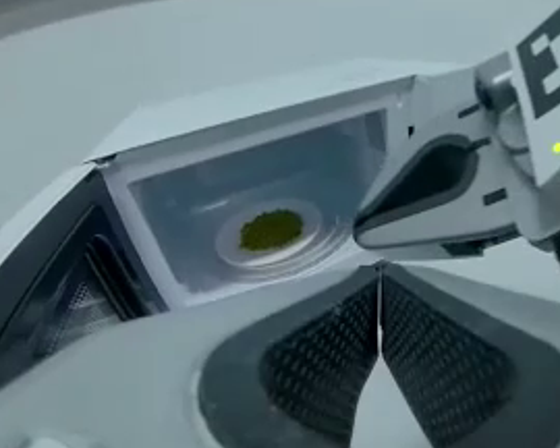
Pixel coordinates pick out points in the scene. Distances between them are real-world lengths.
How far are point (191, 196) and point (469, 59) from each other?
1842mm

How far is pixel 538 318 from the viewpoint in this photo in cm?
6.2

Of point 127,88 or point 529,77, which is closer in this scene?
point 529,77

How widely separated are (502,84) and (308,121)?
0.230 meters

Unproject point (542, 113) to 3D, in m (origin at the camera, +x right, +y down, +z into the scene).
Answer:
(0.088, -0.032, 0.077)

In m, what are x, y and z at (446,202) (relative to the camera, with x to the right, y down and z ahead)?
(0.082, -0.007, 0.145)

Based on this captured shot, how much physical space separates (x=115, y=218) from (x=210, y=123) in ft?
0.406

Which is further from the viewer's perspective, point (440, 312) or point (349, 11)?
point (349, 11)

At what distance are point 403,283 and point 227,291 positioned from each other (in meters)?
0.344

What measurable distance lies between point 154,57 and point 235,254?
1.127 m

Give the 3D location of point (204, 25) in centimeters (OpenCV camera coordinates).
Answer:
(-36.6, -79.1, 117.5)

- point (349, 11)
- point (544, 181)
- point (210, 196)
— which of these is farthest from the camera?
point (349, 11)

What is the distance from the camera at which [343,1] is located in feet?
3.954

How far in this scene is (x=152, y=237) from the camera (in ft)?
1.143

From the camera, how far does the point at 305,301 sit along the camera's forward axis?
0.094 meters

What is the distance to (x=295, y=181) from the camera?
58.6 cm

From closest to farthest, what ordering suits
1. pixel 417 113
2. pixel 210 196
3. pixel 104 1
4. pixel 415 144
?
pixel 415 144
pixel 417 113
pixel 210 196
pixel 104 1

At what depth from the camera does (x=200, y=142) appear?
0.987 feet

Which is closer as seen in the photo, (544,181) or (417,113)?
(544,181)

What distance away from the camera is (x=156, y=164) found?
0.304 m

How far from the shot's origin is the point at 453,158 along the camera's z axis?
16.2 cm

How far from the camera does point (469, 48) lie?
145.7 cm

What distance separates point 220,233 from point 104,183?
242mm
